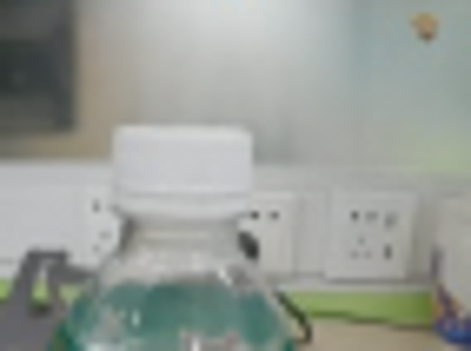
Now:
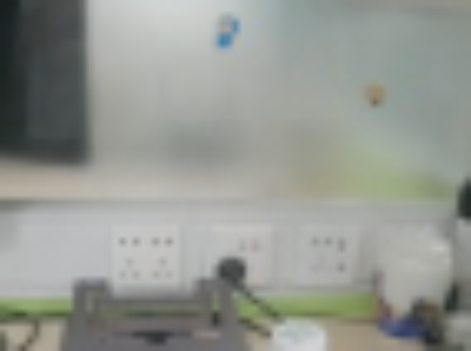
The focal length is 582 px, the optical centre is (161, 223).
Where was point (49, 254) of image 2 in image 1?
[9, 222]
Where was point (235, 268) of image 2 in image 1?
[244, 246]
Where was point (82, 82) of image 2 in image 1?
[57, 12]
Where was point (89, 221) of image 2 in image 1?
[56, 179]
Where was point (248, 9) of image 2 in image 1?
out of view
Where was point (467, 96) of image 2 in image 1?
out of view
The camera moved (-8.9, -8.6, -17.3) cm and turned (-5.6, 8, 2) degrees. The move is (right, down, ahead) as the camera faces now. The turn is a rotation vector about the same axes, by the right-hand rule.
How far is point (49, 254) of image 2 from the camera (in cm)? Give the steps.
In image 1: (9, 222)
Lens distortion: small
Corrected for the turn = (9, 222) rotated by (5.6, -8, -2) degrees = (-84, 170)
Disparity in x = -84 - 49 = -133 px
Pixels from centre = -84 - 161 = -245 px
Depth = (focal length * move right - pixels from centre * move ahead) / disparity = (582 * (-8.9) - (-245) * (-17.3)) / (-133) = (-5179.8 - 4238.5) / (-133) = -9418.3 / (-133) = 70.8 cm
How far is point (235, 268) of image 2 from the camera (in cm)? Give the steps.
In image 1: (244, 246)
Lens distortion: small
Corrected for the turn = (244, 246) rotated by (5.6, -8, -2) degrees = (162, 188)
Disparity in y = 188 - 268 = -80 px
Pixels from centre = 188 - 223 = -35 px
Depth = (focal length * move down - pixels from centre * move ahead) / disparity = (582 * (-8.6) - (-35) * (-17.3)) / (-80) = (-5005.2 - 605.5) / (-80) = -5610.7 / (-80) = 70.1 cm
